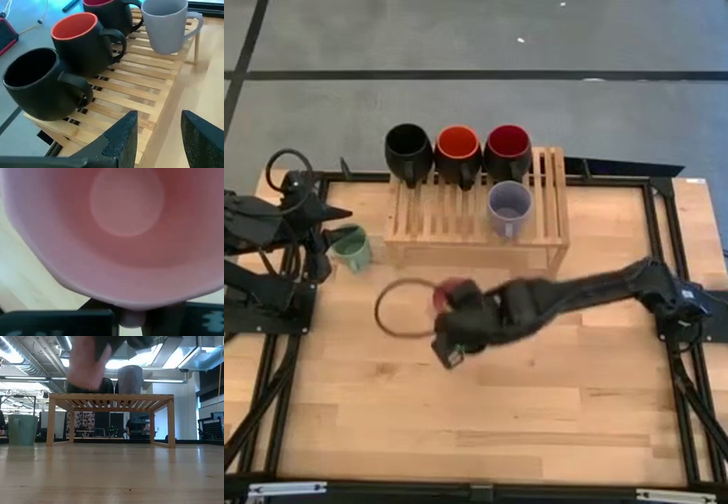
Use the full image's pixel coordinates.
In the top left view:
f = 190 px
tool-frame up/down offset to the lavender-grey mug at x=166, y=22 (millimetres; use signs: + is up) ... 41
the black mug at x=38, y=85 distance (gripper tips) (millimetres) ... 222
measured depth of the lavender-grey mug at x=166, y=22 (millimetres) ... 347
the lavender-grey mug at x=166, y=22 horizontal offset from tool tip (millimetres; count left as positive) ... -35
